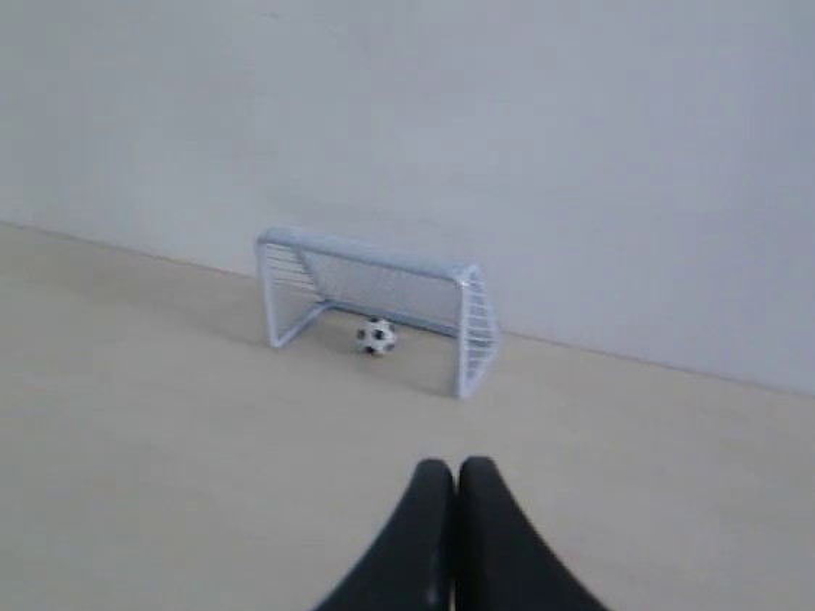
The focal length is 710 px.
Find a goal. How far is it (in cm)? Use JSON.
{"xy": [369, 259], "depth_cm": 59.3}
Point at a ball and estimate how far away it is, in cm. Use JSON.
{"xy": [376, 335], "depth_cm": 68.4}
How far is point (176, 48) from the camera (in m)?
0.676
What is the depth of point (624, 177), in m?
0.574
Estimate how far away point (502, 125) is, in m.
0.589
